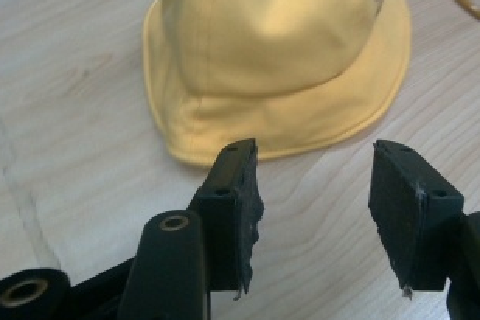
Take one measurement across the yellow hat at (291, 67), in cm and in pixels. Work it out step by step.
True span ≈ 17.2 cm
Edges: (145, 67), (406, 67)
Apparent span = 406 - 145 = 261 px
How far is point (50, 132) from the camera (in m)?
0.212
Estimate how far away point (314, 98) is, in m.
0.185
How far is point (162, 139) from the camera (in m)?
0.209
